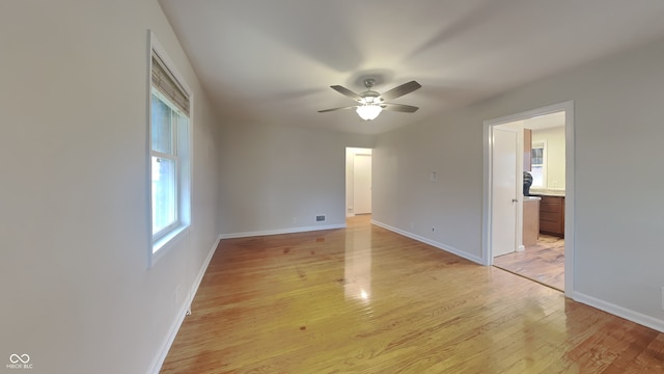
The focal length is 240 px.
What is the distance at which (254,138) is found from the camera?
5.13 m

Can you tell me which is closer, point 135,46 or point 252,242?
point 135,46

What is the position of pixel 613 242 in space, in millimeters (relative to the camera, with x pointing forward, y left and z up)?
(2279, -2636, -519)

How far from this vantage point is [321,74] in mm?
2580

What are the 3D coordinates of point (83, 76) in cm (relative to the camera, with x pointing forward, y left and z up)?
(95, 97, 43)

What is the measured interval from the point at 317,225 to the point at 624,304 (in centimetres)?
465

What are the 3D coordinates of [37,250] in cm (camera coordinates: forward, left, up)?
(75, 91, -20)

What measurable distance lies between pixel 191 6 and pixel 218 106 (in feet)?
8.06

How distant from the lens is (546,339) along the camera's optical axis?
6.28ft

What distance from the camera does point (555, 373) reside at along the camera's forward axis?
1.58 m

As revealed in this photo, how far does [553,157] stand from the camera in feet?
18.0

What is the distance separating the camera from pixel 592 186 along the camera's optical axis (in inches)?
94.4

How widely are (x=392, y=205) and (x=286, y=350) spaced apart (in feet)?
14.1

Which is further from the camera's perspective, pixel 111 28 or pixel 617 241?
pixel 617 241

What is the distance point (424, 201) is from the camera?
15.2 ft

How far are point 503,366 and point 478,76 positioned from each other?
2.64 meters

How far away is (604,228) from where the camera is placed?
2334 millimetres

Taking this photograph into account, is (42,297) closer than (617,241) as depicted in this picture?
Yes

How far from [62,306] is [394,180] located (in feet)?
17.4

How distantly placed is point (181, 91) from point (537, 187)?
723 cm

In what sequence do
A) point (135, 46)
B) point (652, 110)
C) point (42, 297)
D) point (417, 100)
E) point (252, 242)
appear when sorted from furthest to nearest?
point (252, 242), point (417, 100), point (652, 110), point (135, 46), point (42, 297)

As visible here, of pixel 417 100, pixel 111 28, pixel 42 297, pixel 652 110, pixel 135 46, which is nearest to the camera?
pixel 42 297

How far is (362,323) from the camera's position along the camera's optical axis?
6.97ft
